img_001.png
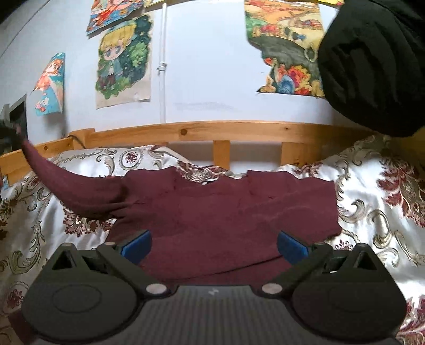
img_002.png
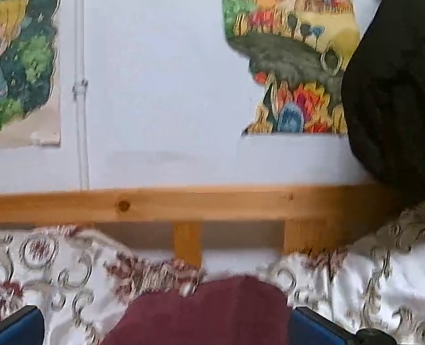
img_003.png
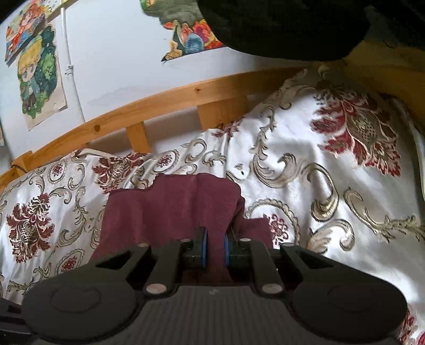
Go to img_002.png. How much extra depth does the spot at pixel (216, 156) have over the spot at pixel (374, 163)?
It's 269 mm farther away.

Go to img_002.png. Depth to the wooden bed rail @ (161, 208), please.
654 mm or so.

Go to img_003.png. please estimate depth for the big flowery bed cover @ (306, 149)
Roughly 237 mm from the viewpoint.

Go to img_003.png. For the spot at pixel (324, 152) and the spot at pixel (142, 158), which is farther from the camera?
The spot at pixel (142, 158) is the farther one.

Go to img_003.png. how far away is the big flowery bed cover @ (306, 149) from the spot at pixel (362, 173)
That's roughly 81 mm.

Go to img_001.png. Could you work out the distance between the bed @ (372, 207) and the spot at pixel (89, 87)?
About 976 mm, straight-line.

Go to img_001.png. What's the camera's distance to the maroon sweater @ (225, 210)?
The camera is 355 mm from the maroon sweater @ (225, 210).

